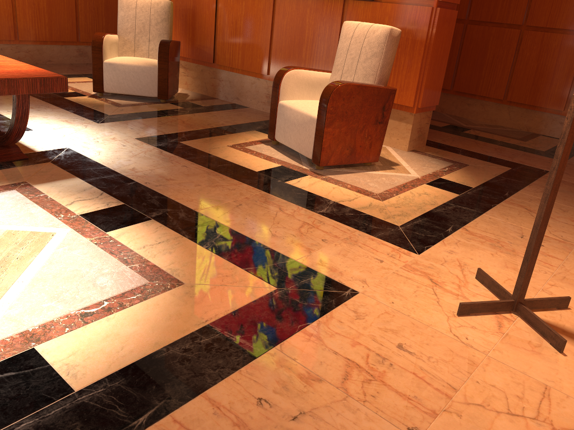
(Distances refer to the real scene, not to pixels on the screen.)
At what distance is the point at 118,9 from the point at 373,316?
14.8 feet

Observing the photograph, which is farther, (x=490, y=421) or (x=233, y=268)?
(x=233, y=268)

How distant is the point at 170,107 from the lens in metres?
4.79

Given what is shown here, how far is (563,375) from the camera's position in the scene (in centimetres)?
158

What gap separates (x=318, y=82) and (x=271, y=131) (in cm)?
52

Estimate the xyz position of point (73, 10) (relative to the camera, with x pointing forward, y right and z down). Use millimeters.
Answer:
(6591, -2830, -2455)

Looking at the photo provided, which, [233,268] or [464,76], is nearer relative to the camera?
[233,268]

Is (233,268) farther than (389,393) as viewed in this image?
Yes

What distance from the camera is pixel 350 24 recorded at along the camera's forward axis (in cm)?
366

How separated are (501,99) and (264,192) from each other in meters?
3.89

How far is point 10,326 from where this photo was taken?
5.03 feet

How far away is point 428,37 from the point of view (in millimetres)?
3772

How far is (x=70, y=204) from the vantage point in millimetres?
2428

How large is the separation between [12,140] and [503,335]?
9.02 ft

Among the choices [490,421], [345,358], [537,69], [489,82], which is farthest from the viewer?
[489,82]

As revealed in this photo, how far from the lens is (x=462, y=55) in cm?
576

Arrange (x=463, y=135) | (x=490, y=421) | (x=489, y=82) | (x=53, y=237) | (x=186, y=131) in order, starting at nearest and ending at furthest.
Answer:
1. (x=490, y=421)
2. (x=53, y=237)
3. (x=186, y=131)
4. (x=463, y=135)
5. (x=489, y=82)

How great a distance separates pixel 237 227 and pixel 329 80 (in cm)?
187

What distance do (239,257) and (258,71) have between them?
10.6ft

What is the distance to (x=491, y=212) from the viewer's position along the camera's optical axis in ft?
9.63

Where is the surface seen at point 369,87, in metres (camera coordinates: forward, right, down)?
(3.28, 0.55, -0.71)

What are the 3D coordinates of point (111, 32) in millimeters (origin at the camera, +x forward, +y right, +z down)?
(7080, -2505, -2317)

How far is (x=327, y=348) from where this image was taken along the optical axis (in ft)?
5.21
